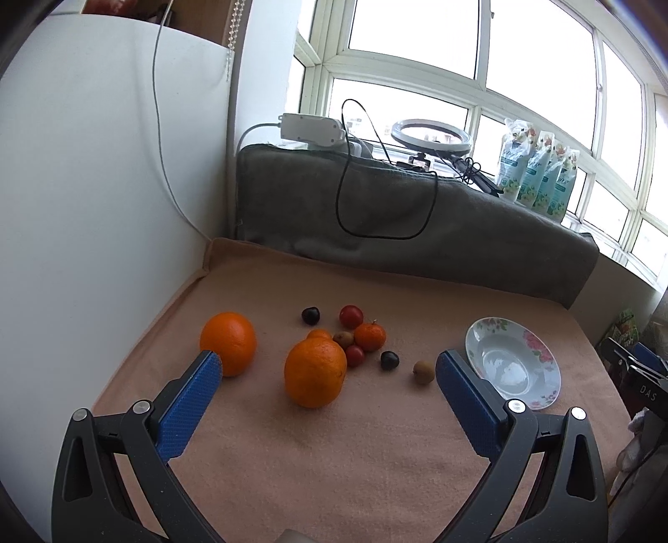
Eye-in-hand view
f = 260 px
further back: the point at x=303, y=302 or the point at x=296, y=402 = the point at x=303, y=302
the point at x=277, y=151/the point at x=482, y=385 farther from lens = the point at x=277, y=151
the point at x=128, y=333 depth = 23.9 centimetres
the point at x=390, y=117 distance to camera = 99.7 centimetres
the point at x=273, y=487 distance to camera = 16.4 centimetres
